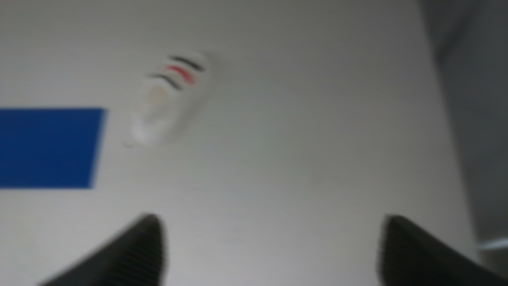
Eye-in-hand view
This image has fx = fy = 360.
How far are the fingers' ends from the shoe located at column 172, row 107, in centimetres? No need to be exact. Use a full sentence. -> From the fingertips, the distance to the shoe located at column 172, row 107 comes to 32 centimeters.
